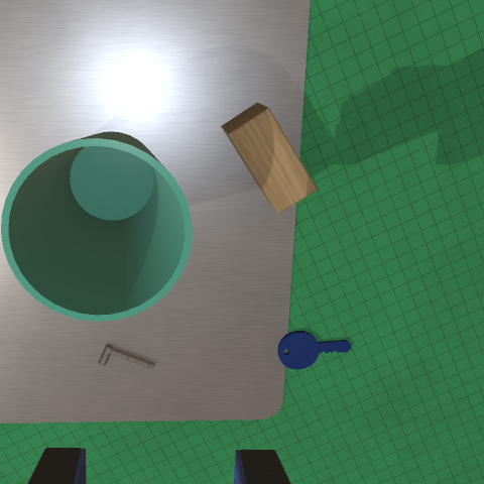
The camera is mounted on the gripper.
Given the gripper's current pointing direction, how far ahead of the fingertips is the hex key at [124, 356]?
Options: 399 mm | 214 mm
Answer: 214 mm
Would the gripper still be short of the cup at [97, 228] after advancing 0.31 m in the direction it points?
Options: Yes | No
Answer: No
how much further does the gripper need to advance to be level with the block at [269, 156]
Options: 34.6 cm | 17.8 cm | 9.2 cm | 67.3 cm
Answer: 17.8 cm
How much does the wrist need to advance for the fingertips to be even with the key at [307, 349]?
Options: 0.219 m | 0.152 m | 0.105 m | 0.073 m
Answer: 0.219 m
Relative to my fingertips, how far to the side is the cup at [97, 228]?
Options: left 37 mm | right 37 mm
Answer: left 37 mm
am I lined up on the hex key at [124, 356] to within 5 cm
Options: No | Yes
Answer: No
